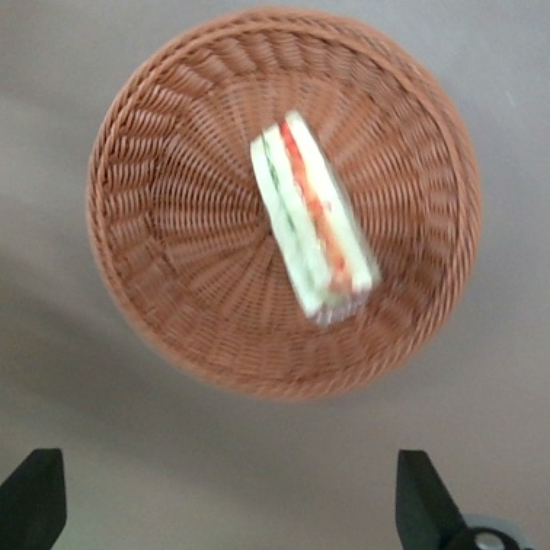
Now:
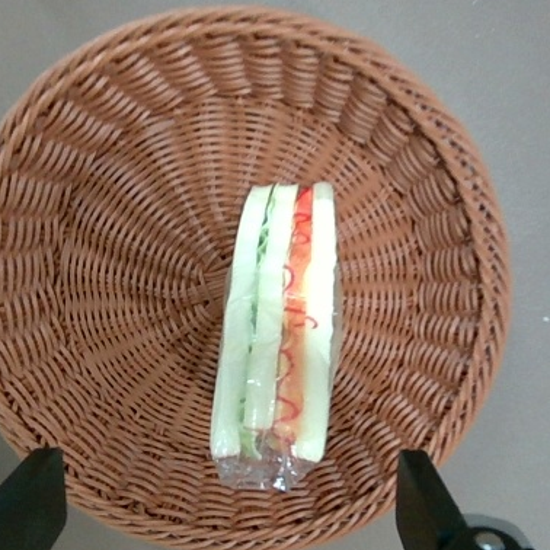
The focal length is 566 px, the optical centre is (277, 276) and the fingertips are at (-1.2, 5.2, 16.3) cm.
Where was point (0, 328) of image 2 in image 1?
[130, 274]
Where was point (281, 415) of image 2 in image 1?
[334, 271]
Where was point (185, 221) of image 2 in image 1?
[231, 171]
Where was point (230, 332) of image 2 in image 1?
[281, 239]
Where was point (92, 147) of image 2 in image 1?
[160, 134]
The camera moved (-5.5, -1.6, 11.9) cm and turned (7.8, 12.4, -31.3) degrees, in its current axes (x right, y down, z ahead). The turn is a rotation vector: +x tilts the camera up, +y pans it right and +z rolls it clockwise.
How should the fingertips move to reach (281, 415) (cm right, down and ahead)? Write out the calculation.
In image 1: (334, 271)
Lens distortion: small
With the camera's turn undone = (334, 271) rotated by (-7.8, -12.4, 31.3) degrees = (190, 343)
Parallax in x = 190 - 281 = -91 px
Pixels from centre = 190 - 277 = -87 px
Depth = (focal length · move right - pixels from centre · move ahead) / parallax = (566 · (-5.5) - (-87) · 11.9) / (-91) = (-3113 - (-1035.3)) / (-91) = -2077.7 / (-91) = 22.8 cm
Right of the camera = (x - centre x) · depth / focal length = (281 - 277) · 22.8 / 566 = 0.2 cm
Down from the camera = (y - centre y) · depth / focal length = (415 - 276) · 22.8 / 566 = 5.6 cm
Offset = (right, down, depth) - fingertips = (0.2, 5.6, 22.8) - (-1.2, 5.2, 16.3) = (1.4, 0.4, 6.5) cm
Between the fingers? no
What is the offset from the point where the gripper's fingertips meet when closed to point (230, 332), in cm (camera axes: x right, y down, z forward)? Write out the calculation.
In image 1: (281, 239)
Lens distortion: small
With the camera's turn undone = (281, 239) rotated by (-7.8, -12.4, 31.3) degrees = (161, 287)
Parallax in x = 161 - 230 = -69 px
Pixels from centre = 161 - 277 = -116 px
Depth = (focal length · move right - pixels from centre · move ahead) / parallax = (566 · (-5.5) - (-116) · 11.9) / (-69) = (-3113 - (-1380.4)) / (-69) = -1732.6 / (-69) = 25.1 cm
Right of the camera = (x - centre x) · depth / focal length = (230 - 277) · 25.1 / 566 = -2.1 cm
Down from the camera = (y - centre y) · depth / focal length = (332 - 276) · 25.1 / 566 = 2.5 cm
Offset = (right, down, depth) - fingertips = (-2.1, 2.5, 25.1) - (-1.2, 5.2, 16.3) = (-0.9, -2.7, 8.8) cm
Between the fingers? no
